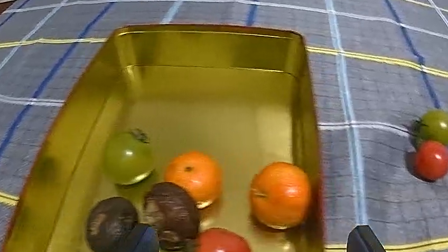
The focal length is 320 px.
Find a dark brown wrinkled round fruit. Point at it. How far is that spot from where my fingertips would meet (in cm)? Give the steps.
Where the fingertips would meet: at (250, 227), depth ≈ 13.1 cm
Dark brown wrinkled round fruit: at (171, 213), depth ≈ 17.6 cm
Ahead = object depth - fingertip depth = 17.6 - 13.1 = 4.5 cm
Right of the fingertips ≈ -4.4 cm
Down from the fingertips ≈ 0.5 cm
Straight-line distance = √(ahead² + right² + down²) = √(4.5² + (-4.4)² + 0.5²) = 6.3 cm
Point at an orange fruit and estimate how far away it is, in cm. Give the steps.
Position in the image: (280, 189)
Edge pixels: (280, 161), (280, 229)
Span in the image = 229 - 161 = 68 px
Physical span ≈ 4.1 cm
Depth = focal length · physical span / span in the image = 320 · 4.1 / 68 = 19.3 cm
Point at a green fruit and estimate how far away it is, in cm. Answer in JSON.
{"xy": [128, 155], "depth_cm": 20.4}
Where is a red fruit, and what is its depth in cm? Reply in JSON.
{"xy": [433, 160], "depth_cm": 22.2}
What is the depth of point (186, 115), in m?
0.27
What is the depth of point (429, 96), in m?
0.30
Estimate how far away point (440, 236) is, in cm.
19.6
